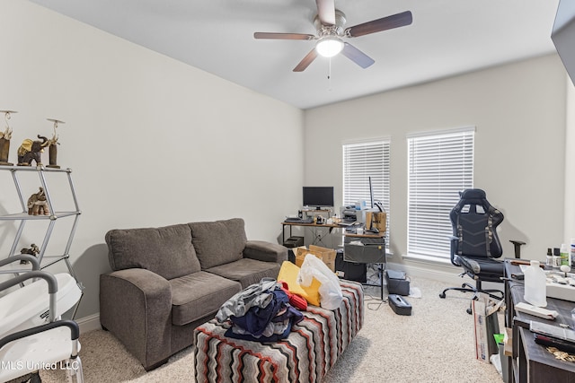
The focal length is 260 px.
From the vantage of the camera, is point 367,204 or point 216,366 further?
point 367,204

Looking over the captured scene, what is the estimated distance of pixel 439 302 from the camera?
2.96 metres

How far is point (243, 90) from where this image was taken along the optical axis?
386cm

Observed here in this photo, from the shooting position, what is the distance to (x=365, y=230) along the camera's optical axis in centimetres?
350

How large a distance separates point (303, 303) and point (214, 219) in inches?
80.7

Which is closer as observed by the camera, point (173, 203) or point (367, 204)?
point (173, 203)

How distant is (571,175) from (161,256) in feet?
13.5

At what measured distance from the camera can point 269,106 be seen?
430 cm

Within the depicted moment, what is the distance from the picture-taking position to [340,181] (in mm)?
4602

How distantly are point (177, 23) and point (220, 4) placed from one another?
528mm

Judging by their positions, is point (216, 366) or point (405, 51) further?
point (405, 51)

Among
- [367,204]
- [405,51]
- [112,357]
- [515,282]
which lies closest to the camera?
[515,282]

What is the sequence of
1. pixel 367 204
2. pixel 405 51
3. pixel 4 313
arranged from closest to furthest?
pixel 4 313, pixel 405 51, pixel 367 204

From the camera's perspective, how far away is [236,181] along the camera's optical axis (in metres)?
3.79

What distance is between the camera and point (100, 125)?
248cm

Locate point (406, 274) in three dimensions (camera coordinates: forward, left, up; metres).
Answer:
(3.85, -1.77, -1.23)

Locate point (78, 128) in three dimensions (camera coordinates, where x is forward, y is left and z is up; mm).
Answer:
(2350, 1899, 572)

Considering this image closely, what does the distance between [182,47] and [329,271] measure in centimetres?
271

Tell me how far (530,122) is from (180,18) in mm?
3904

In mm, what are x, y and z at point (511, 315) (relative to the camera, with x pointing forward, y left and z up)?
(1726, -1496, -828)

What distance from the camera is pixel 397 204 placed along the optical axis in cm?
399

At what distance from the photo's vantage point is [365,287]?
137 inches

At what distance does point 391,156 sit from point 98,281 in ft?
13.2
